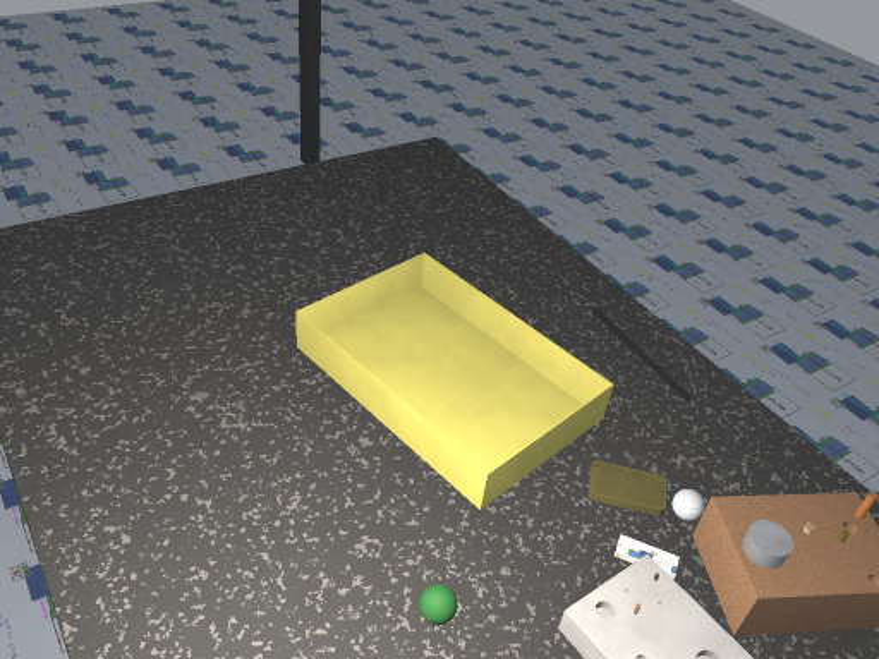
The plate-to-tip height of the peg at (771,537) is 24 millimetres.
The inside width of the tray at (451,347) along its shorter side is 250 millimetres.
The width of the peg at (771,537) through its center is 49 millimetres.
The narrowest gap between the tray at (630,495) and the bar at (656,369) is 174 millimetres.
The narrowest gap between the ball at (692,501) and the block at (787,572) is 13 millimetres.
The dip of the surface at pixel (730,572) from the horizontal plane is 90°.
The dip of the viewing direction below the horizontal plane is 40°.
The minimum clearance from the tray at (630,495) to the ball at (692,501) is 8 millimetres.
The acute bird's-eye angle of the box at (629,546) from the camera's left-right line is 23°.
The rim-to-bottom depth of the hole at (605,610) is 13 millimetres.
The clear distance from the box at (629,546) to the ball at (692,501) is 57 millimetres.
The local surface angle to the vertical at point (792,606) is 0°.
